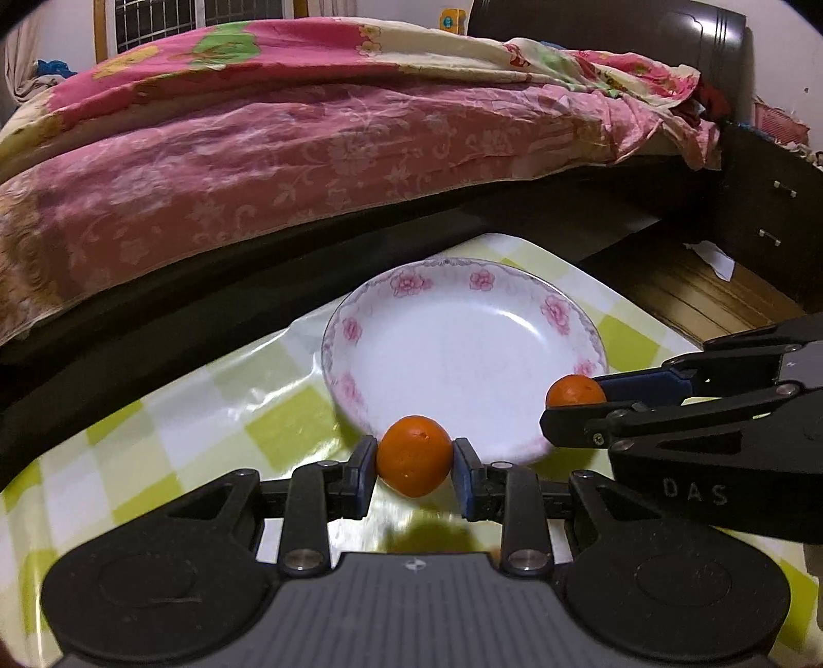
**What's the grasp width for the mandarin seen at (415,455), in cm? No need to be exact.**
3cm

**I need to know which is nearer the camera, the mandarin seen at (415,455) or the pink floral quilt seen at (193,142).**
the mandarin

**Range to the glossy green-and-white checked cloth, in cm? No need to be exact.**
24cm

